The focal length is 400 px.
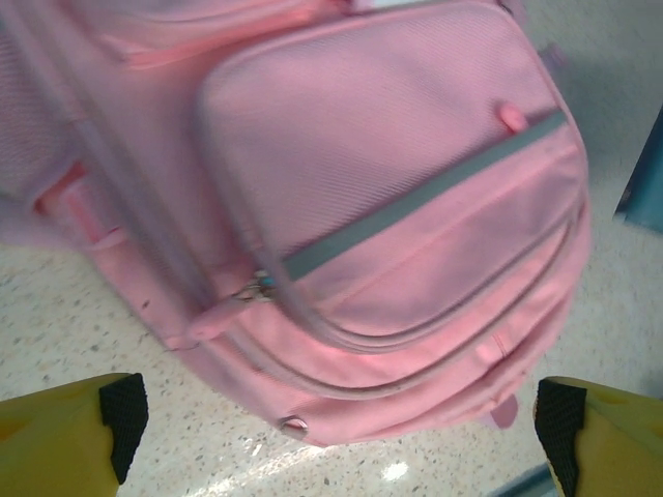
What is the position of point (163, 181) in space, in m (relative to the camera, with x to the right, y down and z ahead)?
(-0.070, -0.028, 0.168)

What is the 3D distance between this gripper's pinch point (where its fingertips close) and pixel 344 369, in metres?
0.097

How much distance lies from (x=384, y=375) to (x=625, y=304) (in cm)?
35.1

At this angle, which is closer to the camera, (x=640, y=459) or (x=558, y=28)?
(x=640, y=459)

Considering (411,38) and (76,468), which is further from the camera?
(411,38)

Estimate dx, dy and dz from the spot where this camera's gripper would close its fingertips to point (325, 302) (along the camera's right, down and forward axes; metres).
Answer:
(-0.004, -0.012, 0.071)

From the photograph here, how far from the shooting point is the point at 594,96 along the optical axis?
1.413 ft

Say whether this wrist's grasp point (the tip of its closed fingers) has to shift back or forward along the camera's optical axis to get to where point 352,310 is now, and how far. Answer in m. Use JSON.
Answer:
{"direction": "forward", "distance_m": 0.077}

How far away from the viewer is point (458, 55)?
229 mm

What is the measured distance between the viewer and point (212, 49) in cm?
17.7

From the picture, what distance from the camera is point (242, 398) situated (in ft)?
0.628

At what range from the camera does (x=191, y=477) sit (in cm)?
24.7

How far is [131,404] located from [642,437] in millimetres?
97

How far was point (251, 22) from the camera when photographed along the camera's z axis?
18.0 centimetres

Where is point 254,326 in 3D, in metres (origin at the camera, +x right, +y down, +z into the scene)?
(-0.034, 0.034, 0.176)

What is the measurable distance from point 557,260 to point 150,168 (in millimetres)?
237

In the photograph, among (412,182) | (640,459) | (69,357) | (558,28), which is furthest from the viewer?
(558,28)

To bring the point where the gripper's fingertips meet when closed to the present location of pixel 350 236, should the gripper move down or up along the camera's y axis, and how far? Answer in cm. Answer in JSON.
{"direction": "up", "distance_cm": 3.9}

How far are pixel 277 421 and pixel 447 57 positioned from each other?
0.699 feet

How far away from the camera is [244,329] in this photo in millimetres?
176

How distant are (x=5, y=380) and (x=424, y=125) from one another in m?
0.265

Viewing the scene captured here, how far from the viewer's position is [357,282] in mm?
173

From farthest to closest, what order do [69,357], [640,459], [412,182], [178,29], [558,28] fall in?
[558,28] > [69,357] > [412,182] > [178,29] > [640,459]

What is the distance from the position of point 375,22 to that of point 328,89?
0.054 m

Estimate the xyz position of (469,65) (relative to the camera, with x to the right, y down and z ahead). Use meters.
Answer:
(0.081, -0.106, 0.233)

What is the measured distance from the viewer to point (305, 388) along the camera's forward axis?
0.597 ft
